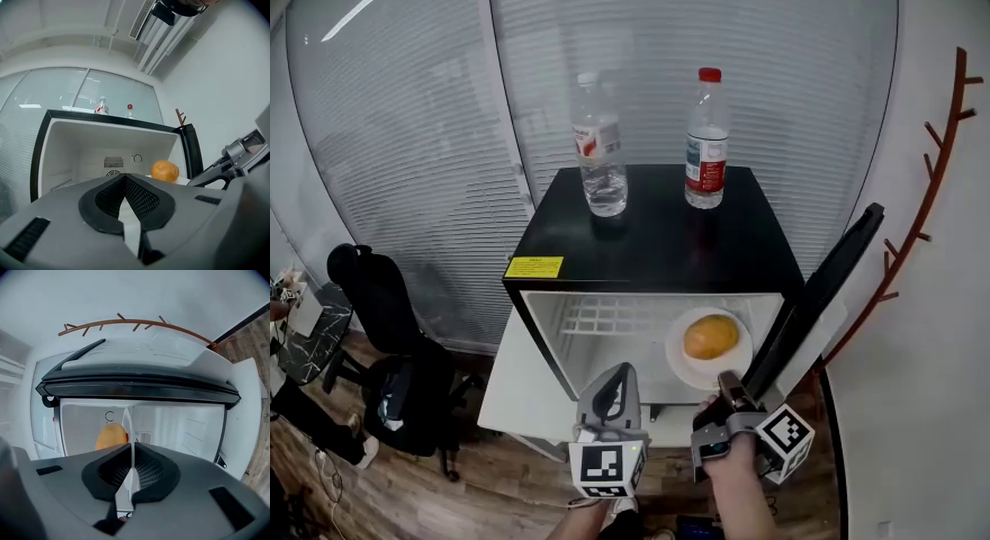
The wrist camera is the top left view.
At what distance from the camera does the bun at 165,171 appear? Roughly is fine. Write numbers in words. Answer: nineteen centimetres
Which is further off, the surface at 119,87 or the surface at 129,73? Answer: the surface at 129,73
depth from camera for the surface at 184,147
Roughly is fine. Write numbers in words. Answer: twenty-four centimetres
